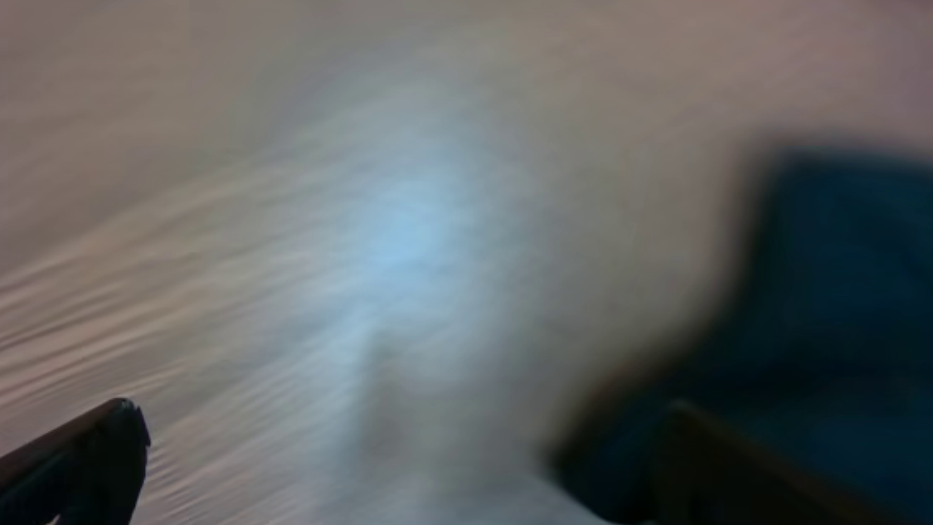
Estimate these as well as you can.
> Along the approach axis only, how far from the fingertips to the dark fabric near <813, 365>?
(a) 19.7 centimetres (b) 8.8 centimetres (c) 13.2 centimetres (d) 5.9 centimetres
(b) 8.8 centimetres
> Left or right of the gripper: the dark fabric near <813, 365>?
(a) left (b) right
(b) right
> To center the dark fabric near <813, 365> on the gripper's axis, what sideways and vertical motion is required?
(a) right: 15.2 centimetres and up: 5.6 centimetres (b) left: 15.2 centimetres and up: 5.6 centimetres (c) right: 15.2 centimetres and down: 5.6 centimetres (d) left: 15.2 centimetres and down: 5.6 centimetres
(c) right: 15.2 centimetres and down: 5.6 centimetres
